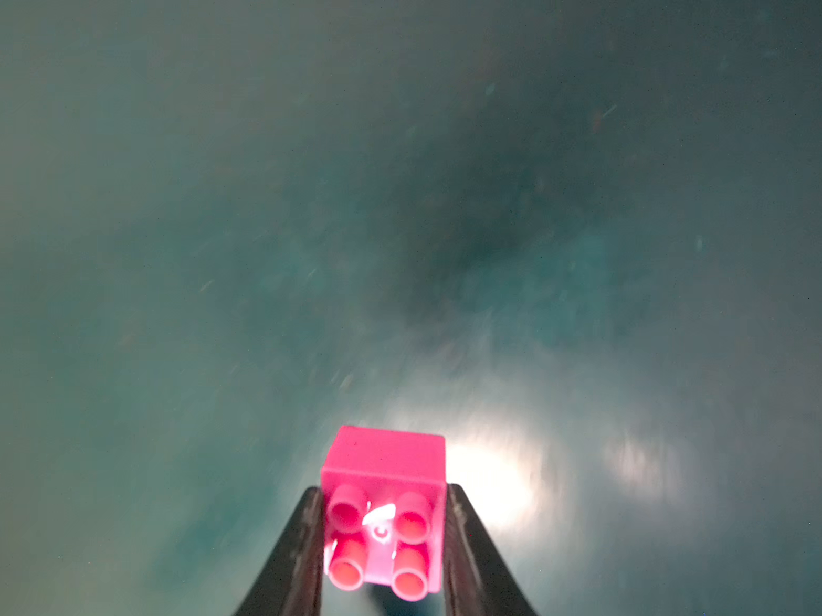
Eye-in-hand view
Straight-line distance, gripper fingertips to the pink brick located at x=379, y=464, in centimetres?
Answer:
Around 1.7 centimetres, I'd say.
